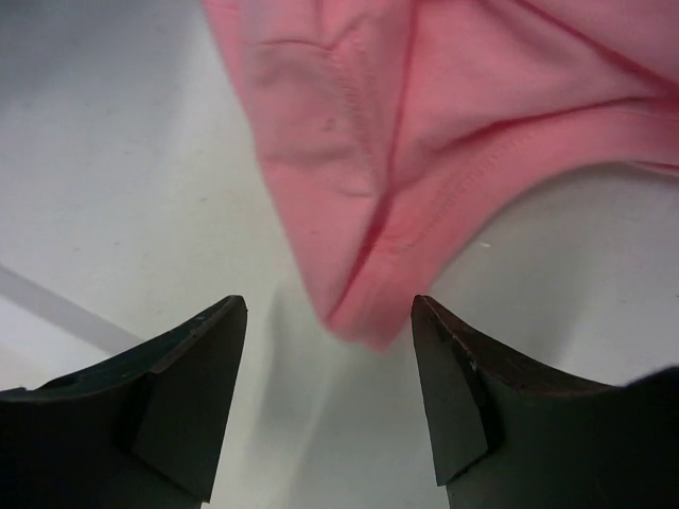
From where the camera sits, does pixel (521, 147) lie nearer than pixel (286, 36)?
No.
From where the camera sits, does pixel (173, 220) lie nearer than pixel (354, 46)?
No.
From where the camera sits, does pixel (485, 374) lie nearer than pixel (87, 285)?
Yes.
